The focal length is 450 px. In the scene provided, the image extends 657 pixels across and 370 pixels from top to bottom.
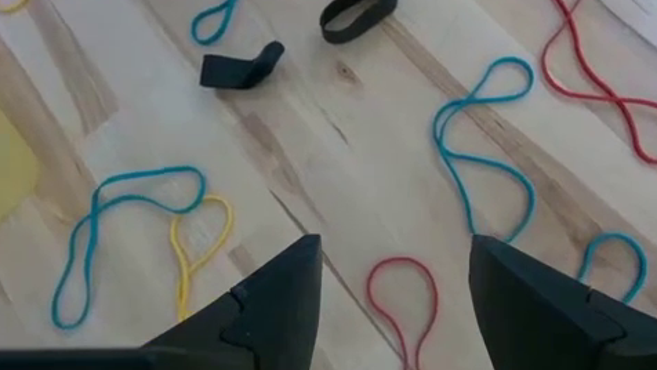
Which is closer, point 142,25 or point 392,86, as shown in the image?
point 392,86

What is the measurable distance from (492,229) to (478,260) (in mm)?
162

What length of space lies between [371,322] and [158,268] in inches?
5.37

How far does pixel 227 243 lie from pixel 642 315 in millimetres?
242

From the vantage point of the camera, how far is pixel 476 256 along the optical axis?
101 mm

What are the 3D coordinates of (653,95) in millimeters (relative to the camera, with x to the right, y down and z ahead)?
(188, -52, 245)

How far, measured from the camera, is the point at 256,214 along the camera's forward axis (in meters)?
0.280

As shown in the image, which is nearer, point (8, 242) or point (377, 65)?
point (377, 65)

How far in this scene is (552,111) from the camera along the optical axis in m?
0.255

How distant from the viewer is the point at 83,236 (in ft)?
0.989

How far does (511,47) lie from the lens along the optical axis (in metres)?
0.268

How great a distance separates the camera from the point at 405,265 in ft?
0.836

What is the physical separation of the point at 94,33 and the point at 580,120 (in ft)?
1.095

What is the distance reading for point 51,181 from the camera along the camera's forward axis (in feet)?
1.035

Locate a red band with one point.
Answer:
[403,315]

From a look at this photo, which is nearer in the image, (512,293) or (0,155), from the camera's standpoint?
(512,293)

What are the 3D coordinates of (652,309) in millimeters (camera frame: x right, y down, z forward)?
(171, 66, 224)

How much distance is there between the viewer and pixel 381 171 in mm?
269
